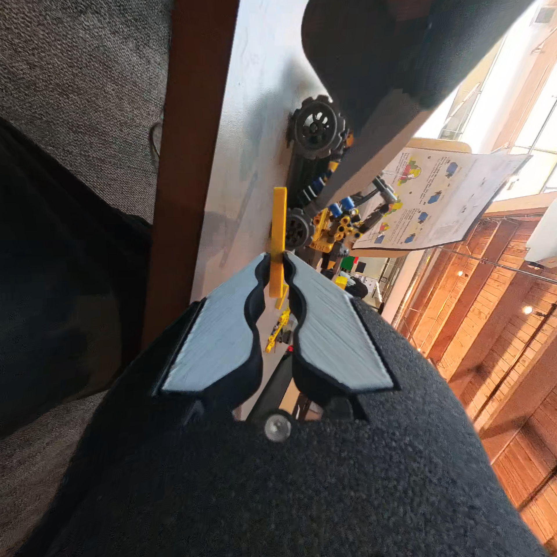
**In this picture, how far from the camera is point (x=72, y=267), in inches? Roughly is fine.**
6 inches

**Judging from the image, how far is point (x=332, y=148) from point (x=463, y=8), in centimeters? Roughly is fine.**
11 centimeters

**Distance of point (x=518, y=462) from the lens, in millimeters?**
2790 millimeters

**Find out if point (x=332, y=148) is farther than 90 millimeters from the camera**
yep

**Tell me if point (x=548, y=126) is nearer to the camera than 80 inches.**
nope

